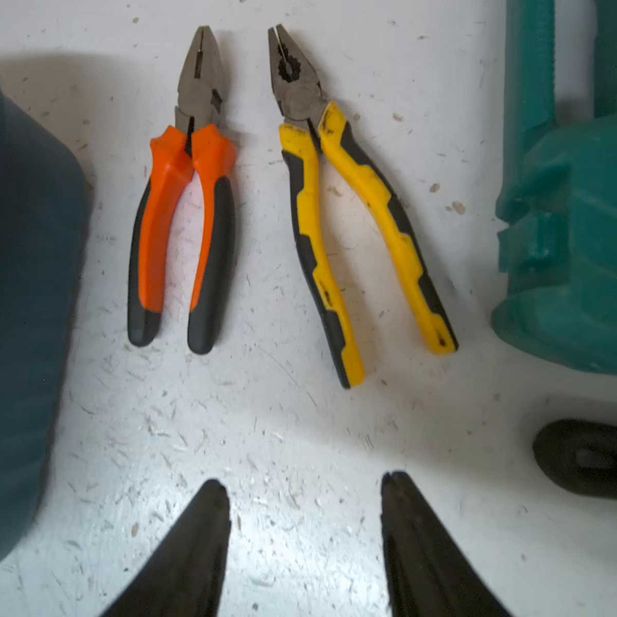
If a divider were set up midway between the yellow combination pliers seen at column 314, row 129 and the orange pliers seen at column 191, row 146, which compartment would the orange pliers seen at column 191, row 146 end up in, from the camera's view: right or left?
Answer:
Left.
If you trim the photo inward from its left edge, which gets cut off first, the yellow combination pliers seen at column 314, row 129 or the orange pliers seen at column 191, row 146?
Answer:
The orange pliers.
